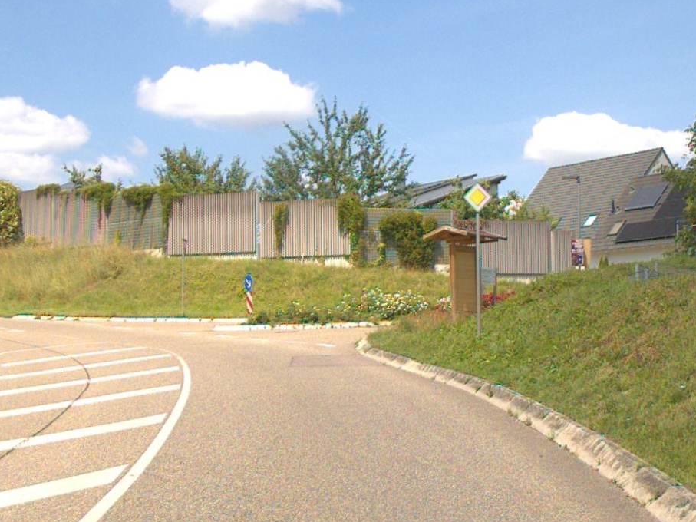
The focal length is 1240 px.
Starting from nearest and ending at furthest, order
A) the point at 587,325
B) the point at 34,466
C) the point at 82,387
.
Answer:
1. the point at 34,466
2. the point at 587,325
3. the point at 82,387

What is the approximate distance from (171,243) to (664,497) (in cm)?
5618

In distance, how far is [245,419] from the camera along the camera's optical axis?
1560 cm

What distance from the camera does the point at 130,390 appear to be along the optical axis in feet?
67.7

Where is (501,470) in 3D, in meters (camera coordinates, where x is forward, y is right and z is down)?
(11.17, 1.39, 1.82)

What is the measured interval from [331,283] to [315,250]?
303 cm

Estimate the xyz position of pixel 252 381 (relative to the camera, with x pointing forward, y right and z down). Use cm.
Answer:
(2203, -170, 204)

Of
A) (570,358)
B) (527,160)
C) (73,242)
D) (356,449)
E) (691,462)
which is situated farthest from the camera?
(73,242)

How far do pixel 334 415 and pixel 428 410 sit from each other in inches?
52.6

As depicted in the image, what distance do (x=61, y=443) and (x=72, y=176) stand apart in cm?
6740

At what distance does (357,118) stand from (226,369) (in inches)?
1681

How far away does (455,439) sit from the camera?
13.3 m

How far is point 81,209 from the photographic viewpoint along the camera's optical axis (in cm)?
6902

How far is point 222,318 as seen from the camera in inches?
2049

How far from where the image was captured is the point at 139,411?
55.5 feet

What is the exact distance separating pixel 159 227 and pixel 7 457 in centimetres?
5268

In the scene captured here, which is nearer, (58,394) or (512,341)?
(58,394)

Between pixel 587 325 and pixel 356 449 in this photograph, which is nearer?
pixel 356 449

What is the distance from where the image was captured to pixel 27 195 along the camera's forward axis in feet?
238

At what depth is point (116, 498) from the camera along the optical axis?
9717 millimetres

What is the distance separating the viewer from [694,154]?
146 feet

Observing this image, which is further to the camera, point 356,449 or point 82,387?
point 82,387

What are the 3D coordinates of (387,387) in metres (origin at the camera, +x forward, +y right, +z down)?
(20.39, 0.65, 1.98)
